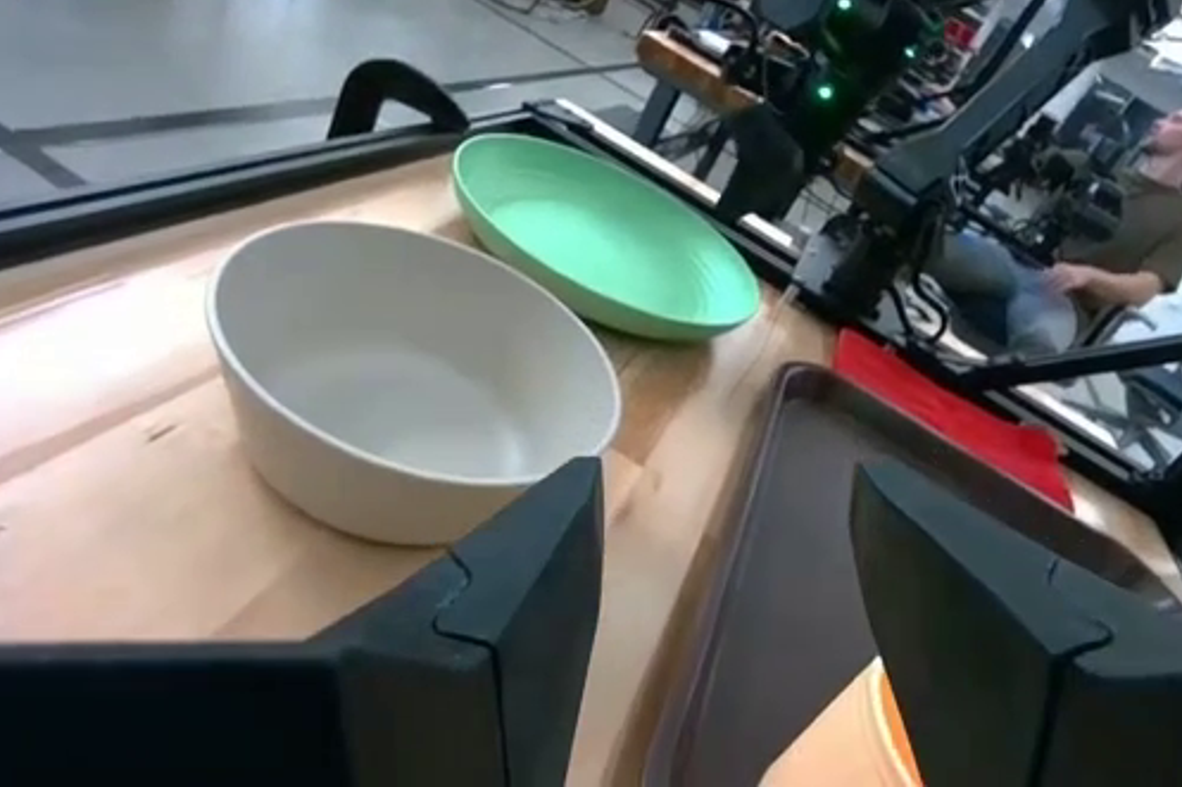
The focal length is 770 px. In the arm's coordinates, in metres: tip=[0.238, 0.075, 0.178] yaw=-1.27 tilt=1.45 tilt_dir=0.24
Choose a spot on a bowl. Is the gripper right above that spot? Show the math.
Bowl: at (415, 395)
Going straight down, the gripper lands: below the image
Offset right in the image ≈ -0.071 m
Offset up in the image ≈ 0.244 m
Image right, in the arm's axes = (cos(yaw), sin(yaw)) = (cos(-1.27), sin(-1.27)) = (0.296, -0.955)
Image up, in the arm's axes = (-sin(yaw), cos(yaw)) = (0.955, 0.296)
Move = offset right × image right + offset up × image up = -0.071 × (0.296, -0.955) + 0.244 × (0.955, 0.296) = (0.212, 0.140) m
Target = tip + move = (0.238, 0.075) + (0.212, 0.140) = (0.450, 0.215) m
Distance to move = √(0.212² + 0.140²) = 0.254 m
Lined up (within 0.02 m)? 0.254 ≥ 0.02, so no
